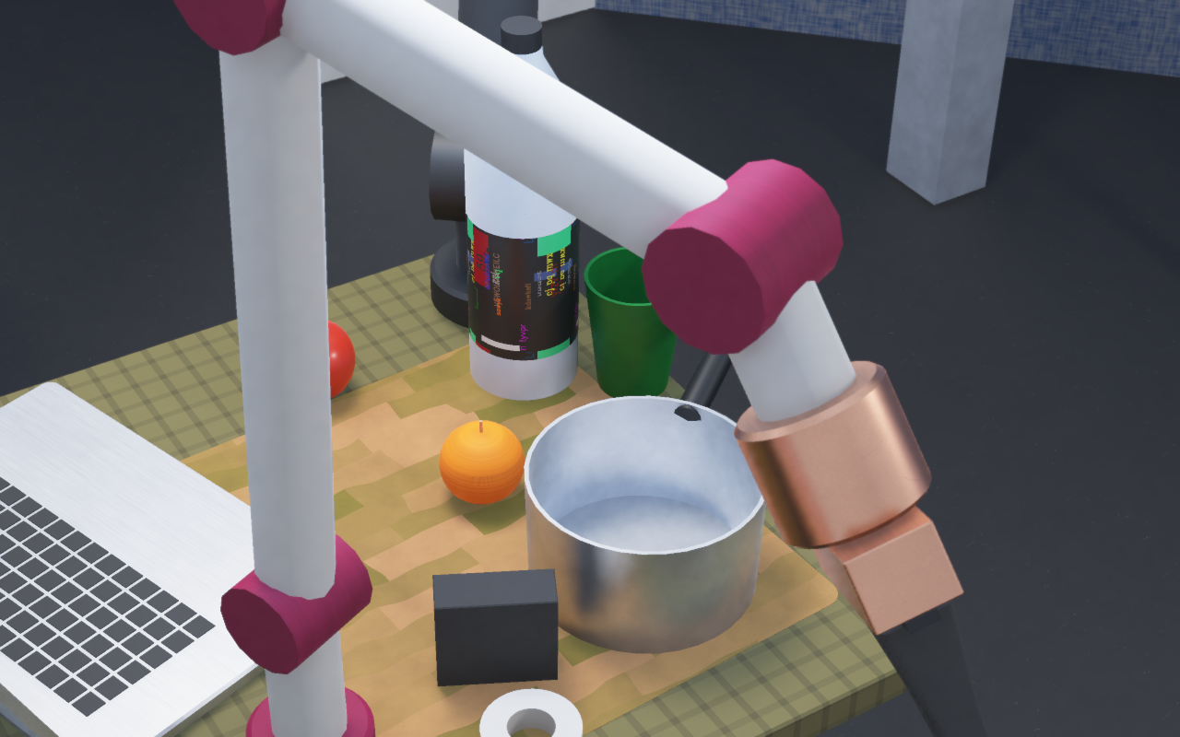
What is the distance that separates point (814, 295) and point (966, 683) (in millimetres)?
187

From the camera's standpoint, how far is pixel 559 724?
1299 mm

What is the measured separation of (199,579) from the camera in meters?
1.412

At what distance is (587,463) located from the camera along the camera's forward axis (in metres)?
1.472

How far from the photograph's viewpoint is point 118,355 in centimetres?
303.1

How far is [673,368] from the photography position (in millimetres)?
3023

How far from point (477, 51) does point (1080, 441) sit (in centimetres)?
215.6

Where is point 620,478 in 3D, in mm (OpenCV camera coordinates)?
(23, 82, 1492)

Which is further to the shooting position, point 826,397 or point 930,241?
point 930,241

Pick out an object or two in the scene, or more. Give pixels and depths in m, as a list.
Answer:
- pot (646,504): 1.496 m
- bottle (520,268): 1.523 m

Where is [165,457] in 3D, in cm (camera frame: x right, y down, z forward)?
(-32.3, 6.8, 151.9)

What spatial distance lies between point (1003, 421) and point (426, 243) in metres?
0.985

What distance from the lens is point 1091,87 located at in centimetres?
373.1

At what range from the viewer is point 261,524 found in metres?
1.145

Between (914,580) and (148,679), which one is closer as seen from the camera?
(914,580)

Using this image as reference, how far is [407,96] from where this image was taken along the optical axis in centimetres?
90.3

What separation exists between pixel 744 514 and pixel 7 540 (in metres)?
0.532

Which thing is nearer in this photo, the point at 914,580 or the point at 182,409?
the point at 914,580
